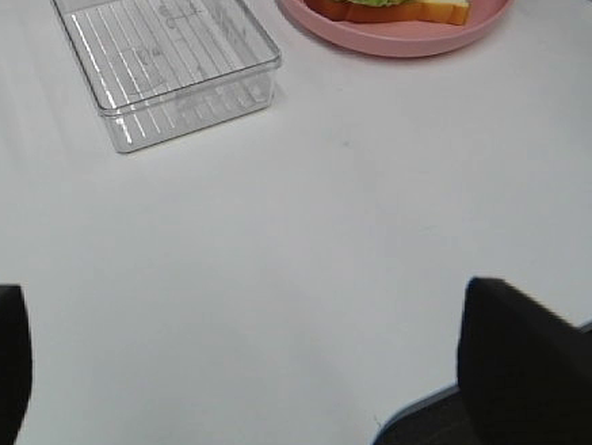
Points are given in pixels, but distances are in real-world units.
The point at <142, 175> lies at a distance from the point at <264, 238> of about 97 millimetres.
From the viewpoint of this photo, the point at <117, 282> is 403 millimetres away.
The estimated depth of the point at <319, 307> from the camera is 403 millimetres.
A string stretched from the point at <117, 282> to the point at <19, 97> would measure 185 millimetres.
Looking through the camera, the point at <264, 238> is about 429 millimetres away.
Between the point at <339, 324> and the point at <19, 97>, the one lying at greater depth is the point at <19, 97>.
